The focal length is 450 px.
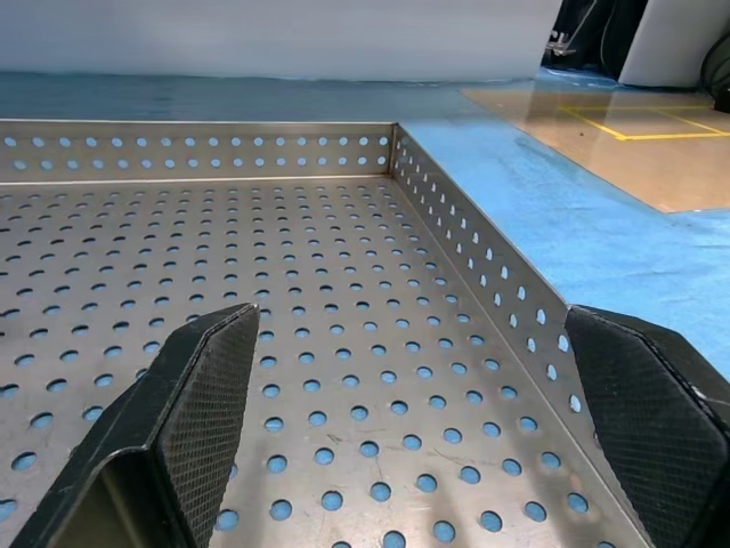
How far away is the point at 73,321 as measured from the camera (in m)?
0.199

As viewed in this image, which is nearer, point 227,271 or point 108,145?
point 227,271

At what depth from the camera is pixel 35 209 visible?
0.274 metres

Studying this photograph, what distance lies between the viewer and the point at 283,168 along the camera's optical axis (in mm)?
337

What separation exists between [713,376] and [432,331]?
0.147m

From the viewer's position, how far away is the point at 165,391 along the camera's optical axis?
0.063m

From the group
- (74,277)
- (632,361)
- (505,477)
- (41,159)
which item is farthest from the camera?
(41,159)

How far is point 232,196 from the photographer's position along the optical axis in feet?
1.014

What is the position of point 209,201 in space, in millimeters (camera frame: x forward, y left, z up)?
(303, 101, 53)

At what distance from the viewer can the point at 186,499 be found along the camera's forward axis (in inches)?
2.48

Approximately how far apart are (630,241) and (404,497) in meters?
0.220

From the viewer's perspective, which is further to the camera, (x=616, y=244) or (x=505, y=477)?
(x=616, y=244)

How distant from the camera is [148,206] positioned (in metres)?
0.289

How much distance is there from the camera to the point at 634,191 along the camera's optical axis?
1.145 ft

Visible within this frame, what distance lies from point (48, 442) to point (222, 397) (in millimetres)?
117

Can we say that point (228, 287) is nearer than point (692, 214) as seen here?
Yes

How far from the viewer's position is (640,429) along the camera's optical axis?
7.5cm

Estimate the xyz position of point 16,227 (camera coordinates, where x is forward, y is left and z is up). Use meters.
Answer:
(0.255, 0.197, 0.030)

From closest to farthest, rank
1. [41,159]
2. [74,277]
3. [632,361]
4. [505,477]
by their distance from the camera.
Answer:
[632,361]
[505,477]
[74,277]
[41,159]

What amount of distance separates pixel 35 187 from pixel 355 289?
23.5 cm

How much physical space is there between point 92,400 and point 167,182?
19.6cm

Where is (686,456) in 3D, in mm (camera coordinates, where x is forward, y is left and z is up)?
(64, -47, -25)

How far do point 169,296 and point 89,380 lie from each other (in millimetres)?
54
